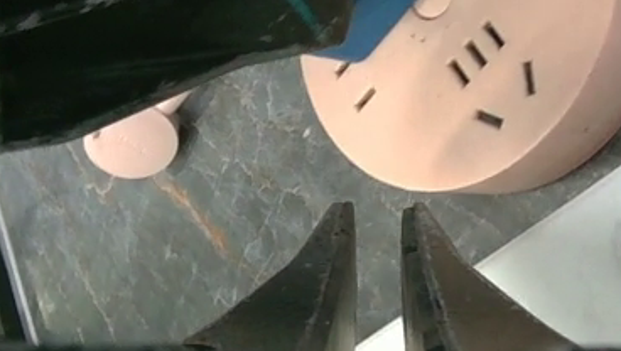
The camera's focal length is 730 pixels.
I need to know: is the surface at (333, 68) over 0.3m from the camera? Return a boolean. false
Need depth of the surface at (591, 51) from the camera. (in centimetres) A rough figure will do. around 15cm
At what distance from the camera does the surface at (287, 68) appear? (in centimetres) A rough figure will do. around 26cm
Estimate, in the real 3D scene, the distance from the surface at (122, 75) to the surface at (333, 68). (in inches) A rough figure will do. around 3in
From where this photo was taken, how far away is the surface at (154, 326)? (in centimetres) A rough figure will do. around 33cm
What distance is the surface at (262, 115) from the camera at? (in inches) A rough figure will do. around 11in
